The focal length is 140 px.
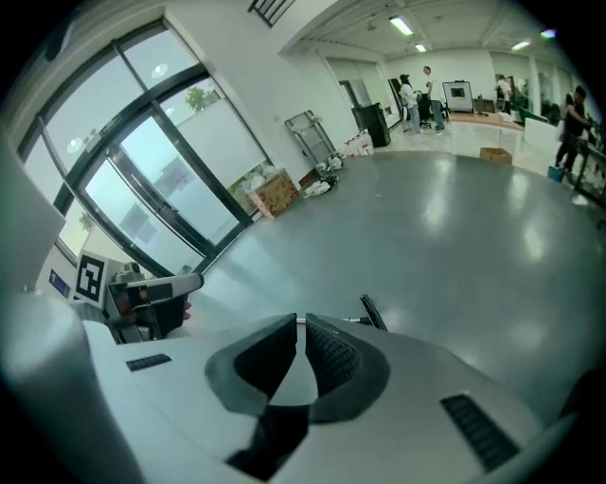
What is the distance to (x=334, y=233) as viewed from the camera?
1231 millimetres

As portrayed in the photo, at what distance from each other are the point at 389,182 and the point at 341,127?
2140 millimetres

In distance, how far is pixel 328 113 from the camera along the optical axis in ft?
7.242

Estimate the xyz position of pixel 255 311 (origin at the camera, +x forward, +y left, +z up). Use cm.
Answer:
(105.9, 38.2, -53.6)

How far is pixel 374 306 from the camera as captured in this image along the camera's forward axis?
0.695 meters

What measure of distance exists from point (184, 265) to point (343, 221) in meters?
2.340

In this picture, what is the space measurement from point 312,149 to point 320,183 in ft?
2.672

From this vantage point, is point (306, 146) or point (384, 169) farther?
point (306, 146)

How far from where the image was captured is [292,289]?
1.047 metres

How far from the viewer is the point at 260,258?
151.8cm

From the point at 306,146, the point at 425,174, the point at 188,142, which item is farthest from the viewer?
the point at 306,146

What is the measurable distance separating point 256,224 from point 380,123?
11.701ft

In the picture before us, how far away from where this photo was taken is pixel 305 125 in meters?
1.983

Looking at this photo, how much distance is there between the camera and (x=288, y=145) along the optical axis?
6.610 feet

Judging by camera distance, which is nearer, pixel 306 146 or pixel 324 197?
pixel 324 197

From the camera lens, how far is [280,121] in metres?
1.809

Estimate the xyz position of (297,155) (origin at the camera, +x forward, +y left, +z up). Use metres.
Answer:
(2.155, 0.084, 1.487)
